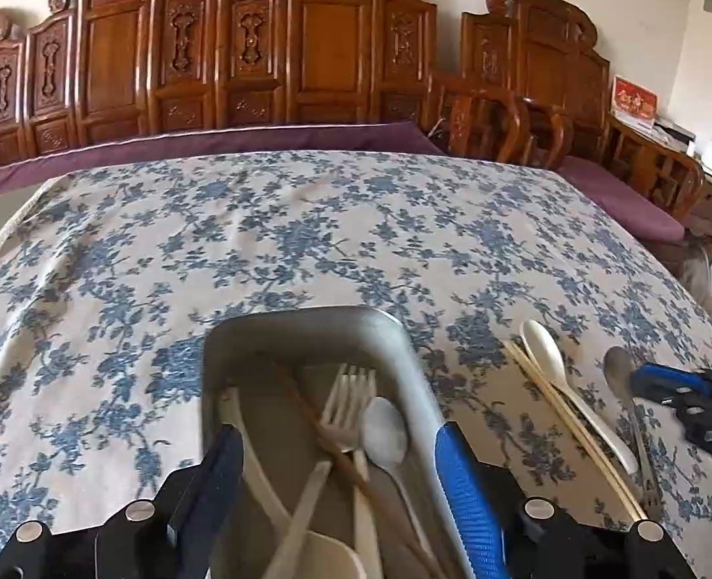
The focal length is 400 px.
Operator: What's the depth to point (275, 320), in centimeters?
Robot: 25.0cm
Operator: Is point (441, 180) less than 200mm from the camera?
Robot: No
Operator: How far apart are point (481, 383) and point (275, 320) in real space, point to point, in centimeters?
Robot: 16.0cm
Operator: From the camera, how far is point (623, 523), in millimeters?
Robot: 195mm
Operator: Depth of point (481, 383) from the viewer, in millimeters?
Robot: 289mm
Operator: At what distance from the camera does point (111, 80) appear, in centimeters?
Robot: 99.7cm
